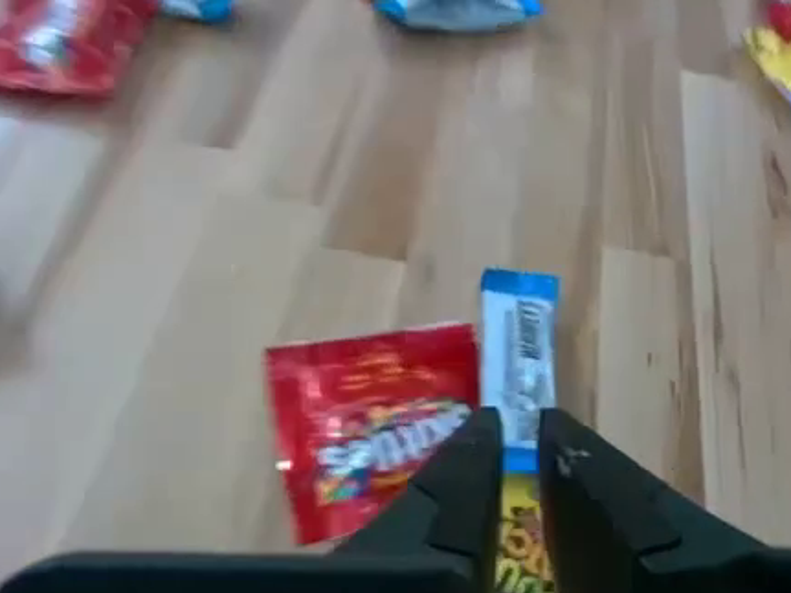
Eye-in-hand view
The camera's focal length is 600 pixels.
Operator: tool tip to the red wrapper at pixel <55, 46>, distance please
Robot: 31.6 cm.
Operator: How far across, left or right, is the red candy packet at pixel <375, 393> from the jaws?
Robot: Left 4.6 cm.
Operator: Along the viewing direction, how far away is the red candy packet at pixel <375, 393>?
Robot: 22.3 cm.
